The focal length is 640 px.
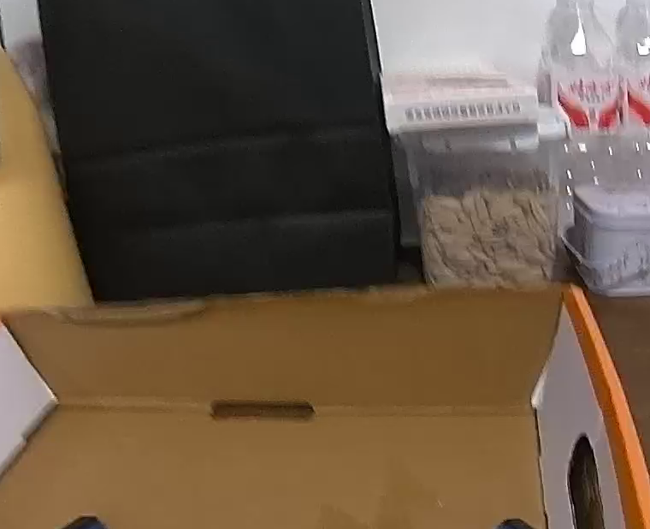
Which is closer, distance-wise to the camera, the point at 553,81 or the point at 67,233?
the point at 67,233

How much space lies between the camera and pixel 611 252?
1.383 feet

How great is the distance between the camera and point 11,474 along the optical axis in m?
0.311

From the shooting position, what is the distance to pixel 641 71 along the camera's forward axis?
46.3 cm

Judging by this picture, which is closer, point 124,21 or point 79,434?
point 79,434

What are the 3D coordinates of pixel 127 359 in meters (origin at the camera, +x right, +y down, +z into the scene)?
(-0.112, 0.052, 0.349)

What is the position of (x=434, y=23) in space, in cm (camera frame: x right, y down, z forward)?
(9.4, -20.9, 51.6)

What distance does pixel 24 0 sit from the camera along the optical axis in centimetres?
53.9

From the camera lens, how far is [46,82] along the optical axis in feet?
1.539

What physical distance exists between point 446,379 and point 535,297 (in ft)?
0.208

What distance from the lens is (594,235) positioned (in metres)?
0.428

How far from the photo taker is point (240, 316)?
1.062 ft

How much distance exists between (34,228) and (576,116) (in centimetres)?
40.7

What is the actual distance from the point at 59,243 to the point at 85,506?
0.647 ft

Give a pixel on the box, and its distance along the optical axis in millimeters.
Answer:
[291, 348], 326 millimeters

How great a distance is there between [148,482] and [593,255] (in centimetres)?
33.5

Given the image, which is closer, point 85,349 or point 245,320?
point 245,320

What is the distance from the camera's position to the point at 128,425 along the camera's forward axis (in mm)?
345
